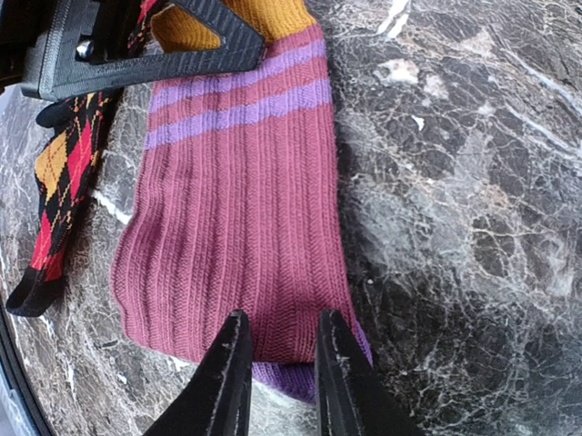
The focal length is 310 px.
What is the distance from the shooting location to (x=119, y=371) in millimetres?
139

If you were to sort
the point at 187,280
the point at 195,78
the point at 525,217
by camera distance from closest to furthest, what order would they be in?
the point at 525,217 → the point at 187,280 → the point at 195,78

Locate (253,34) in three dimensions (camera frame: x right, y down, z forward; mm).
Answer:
(-11, -69, 102)

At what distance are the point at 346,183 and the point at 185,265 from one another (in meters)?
0.06

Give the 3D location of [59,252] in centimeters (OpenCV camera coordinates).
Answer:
(-13.3, 2.0, 15.4)

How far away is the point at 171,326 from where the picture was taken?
0.344 ft

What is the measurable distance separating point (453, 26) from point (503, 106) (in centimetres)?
3.9

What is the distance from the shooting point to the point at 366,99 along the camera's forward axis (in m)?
0.11

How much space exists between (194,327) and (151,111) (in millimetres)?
101

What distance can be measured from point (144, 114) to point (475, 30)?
0.17m

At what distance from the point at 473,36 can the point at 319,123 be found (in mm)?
73

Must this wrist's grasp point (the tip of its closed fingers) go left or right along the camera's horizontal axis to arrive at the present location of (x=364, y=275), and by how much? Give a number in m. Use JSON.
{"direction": "right", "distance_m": 0.026}

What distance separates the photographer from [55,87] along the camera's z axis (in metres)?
0.08

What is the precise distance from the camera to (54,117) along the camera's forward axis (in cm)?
18.2

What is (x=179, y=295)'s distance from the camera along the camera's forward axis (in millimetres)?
105

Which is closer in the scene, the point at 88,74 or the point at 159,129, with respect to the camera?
the point at 88,74

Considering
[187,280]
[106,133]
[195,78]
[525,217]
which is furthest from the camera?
[106,133]

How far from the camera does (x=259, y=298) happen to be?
98 mm

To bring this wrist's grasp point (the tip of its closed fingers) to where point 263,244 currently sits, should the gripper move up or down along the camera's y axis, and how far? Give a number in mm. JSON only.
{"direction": "up", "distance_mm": 21}

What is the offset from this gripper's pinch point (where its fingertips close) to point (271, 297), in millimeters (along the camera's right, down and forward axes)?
(-4, -5, 16)

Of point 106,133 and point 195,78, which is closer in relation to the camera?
point 195,78

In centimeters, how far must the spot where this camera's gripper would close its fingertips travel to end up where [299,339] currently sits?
1.4

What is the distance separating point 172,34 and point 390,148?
0.12m

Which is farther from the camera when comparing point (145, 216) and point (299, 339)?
point (145, 216)

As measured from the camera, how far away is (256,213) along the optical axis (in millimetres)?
106

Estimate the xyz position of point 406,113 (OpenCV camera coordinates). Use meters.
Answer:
(0.044, -0.037, 0.099)

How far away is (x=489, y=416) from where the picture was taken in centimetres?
7.2
